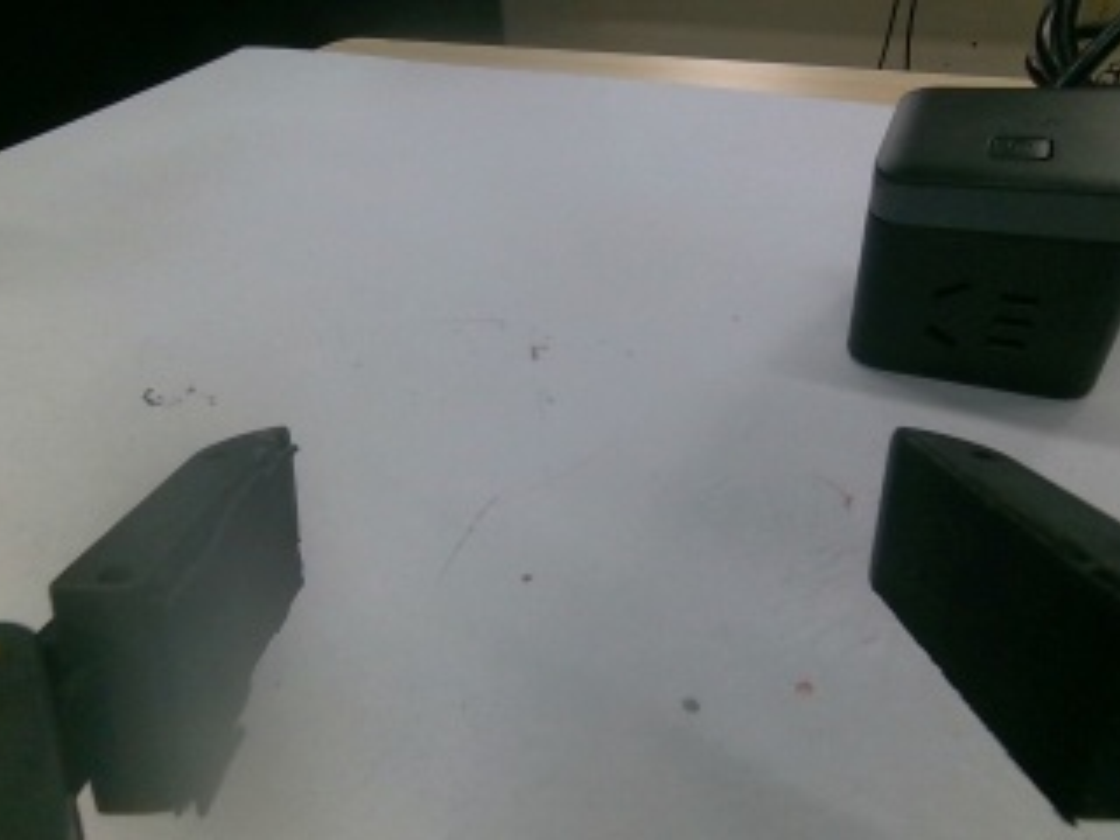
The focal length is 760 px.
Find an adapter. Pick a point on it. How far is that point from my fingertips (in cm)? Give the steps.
Where the fingertips would meet: pixel (576, 463), depth ≈ 11.2 cm
Adapter: pixel (1030, 180), depth ≈ 16.5 cm
Forward = object depth − fingertip depth = 16.5 − 11.2 = 5.3 cm
Right of the fingertips ≈ 10.3 cm
Down from the fingertips ≈ -5.9 cm
Straight-line distance = √(forward² + right² + down²) = √(5.3² + 10.3² + (-5.9)²) = 13.0 cm
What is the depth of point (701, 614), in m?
0.161
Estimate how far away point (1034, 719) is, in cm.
6.8
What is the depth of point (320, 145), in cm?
41.4
